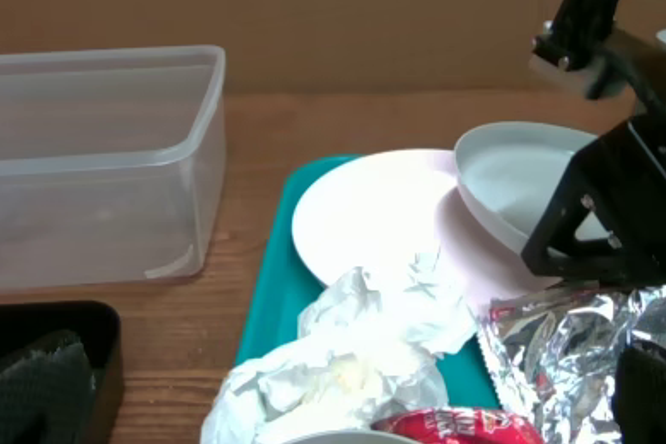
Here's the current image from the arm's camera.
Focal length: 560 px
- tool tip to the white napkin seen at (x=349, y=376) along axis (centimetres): 10.3
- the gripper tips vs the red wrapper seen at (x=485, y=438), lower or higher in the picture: higher
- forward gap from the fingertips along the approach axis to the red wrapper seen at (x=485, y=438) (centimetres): 9.1
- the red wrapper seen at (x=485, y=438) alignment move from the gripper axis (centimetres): 5.7 to the right, then 13.7 down
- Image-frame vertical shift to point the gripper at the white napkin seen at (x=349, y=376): down
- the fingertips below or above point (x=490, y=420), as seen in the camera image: above
